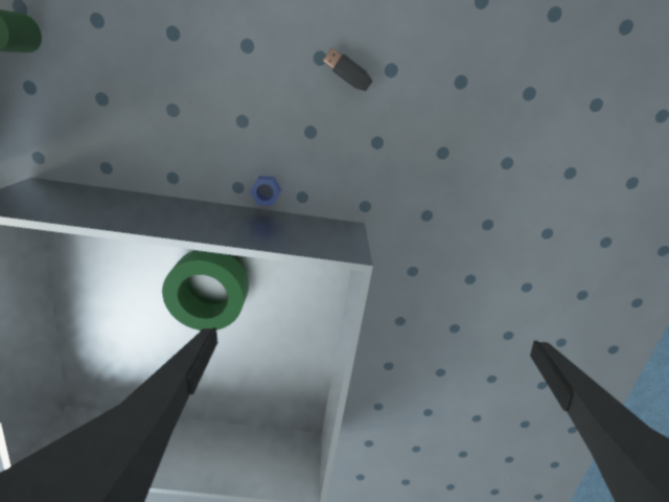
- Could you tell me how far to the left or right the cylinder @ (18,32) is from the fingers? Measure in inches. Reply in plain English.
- The side-to-side move that centers the gripper on the cylinder @ (18,32) is 6.9 inches left.
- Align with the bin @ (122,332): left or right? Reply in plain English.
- Compared with the jaws, the bin @ (122,332) is off to the left.
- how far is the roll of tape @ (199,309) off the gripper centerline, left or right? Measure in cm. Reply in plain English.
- Relative to the jaws, the side-to-side position of the roll of tape @ (199,309) is 10.8 centimeters left.
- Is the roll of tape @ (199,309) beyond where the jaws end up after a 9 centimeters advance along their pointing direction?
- yes
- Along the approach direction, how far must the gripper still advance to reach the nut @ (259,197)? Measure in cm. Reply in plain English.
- The approach-axis offset between the TCP and the nut @ (259,197) is 13.7 centimeters.
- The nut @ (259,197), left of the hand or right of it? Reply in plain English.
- Horizontally, the nut @ (259,197) is offset from the gripper to the left.
